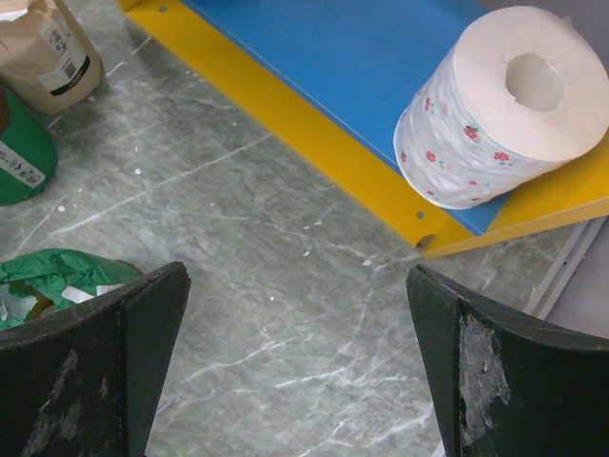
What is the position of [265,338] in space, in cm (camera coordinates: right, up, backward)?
(-5.3, -13.0, -43.1)

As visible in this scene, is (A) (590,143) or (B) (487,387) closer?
(B) (487,387)

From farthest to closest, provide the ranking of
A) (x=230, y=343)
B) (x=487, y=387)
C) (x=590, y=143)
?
(x=230, y=343), (x=590, y=143), (x=487, y=387)

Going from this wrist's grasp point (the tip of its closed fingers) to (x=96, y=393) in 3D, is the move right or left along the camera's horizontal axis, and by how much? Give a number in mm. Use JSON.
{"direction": "left", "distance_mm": 45}

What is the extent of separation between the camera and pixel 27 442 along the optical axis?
0.067 metres

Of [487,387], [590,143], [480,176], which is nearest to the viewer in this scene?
[487,387]

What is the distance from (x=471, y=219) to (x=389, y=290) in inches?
6.24

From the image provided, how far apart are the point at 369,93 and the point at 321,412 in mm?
345

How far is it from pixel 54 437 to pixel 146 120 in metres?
0.455

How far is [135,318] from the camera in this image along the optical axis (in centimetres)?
10.1

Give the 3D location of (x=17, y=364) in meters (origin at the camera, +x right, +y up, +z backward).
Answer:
(-0.047, -0.022, -0.060)

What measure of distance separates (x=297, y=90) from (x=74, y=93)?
0.285 metres

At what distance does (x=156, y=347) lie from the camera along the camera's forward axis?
0.117m

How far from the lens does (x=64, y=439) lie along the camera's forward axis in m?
0.075

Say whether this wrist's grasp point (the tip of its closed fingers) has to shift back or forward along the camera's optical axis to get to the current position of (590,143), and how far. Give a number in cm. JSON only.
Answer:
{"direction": "forward", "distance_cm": 7.8}

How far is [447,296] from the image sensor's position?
0.365ft

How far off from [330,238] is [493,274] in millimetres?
216

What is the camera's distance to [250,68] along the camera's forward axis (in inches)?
19.13

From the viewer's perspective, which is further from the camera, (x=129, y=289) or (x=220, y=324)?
(x=220, y=324)

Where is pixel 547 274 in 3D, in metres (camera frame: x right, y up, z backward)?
(0.311, -0.064, -0.488)

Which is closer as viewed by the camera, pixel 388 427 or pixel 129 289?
pixel 129 289

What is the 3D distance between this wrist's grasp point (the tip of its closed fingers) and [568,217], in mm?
199

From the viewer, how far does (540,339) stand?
0.074 m

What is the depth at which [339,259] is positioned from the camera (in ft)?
1.504

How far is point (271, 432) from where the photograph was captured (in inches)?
16.23

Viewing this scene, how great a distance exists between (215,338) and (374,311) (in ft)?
0.618

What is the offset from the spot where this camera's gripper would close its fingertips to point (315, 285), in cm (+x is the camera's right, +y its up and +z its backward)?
(0.8, -5.4, -29.9)
